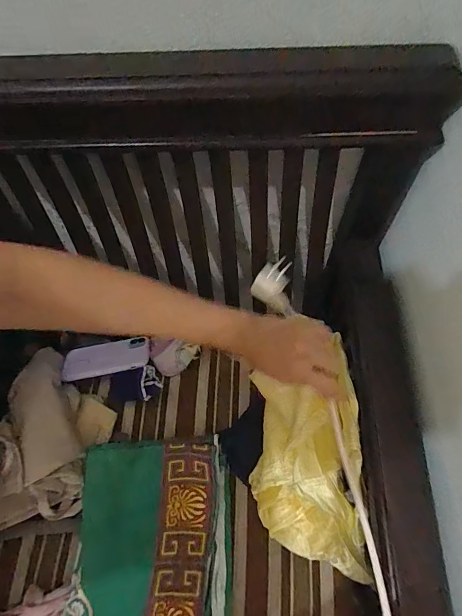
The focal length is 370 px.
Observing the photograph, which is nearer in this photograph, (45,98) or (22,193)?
(45,98)

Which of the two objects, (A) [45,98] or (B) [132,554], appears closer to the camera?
(A) [45,98]

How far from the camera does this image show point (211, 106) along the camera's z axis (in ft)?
1.212

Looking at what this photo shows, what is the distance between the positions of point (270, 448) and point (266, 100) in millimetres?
434

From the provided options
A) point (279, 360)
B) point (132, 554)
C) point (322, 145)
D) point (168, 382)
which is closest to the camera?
point (279, 360)

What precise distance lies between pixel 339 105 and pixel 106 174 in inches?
11.40

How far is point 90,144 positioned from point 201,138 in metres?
0.125

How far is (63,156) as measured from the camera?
44.2 cm

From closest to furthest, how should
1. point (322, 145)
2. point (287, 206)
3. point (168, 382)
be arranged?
point (322, 145), point (287, 206), point (168, 382)

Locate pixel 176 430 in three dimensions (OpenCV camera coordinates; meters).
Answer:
(-0.089, 0.204, 0.608)

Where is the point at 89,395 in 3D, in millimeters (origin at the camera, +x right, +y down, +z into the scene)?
(-245, 154, 647)

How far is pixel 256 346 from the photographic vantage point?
1.193 feet

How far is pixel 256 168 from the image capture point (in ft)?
1.424

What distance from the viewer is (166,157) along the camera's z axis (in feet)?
1.424

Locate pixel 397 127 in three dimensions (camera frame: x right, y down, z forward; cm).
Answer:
(17.6, -18.9, 38.4)

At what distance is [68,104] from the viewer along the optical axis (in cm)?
37.5

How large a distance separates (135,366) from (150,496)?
0.207 m

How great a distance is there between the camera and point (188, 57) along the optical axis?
36.6 centimetres

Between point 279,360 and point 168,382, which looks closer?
point 279,360

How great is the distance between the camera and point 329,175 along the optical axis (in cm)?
44.4

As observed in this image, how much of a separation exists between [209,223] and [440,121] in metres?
0.312

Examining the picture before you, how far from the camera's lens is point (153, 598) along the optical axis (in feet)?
1.643

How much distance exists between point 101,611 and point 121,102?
2.078 ft
